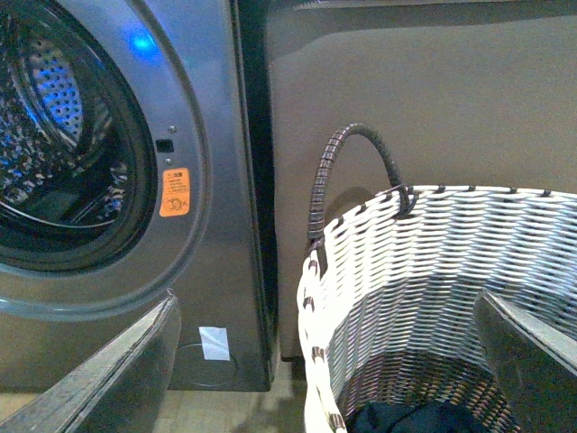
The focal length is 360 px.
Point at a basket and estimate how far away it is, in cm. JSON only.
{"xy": [398, 270], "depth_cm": 42.3}
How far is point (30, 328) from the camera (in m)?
0.579
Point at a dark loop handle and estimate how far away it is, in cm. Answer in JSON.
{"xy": [357, 128], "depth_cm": 31.0}
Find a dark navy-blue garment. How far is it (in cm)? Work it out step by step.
Location: (435, 417)
Opposite edges: (352, 417), (472, 417)
Size in the image = 472 - 352 = 120 px
Real size ≈ 17.1 cm
Depth = focal length * real size / size in the image = 360 * 17.1 / 120 = 51.3 cm
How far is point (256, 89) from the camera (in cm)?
39.4
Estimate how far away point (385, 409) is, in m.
0.518
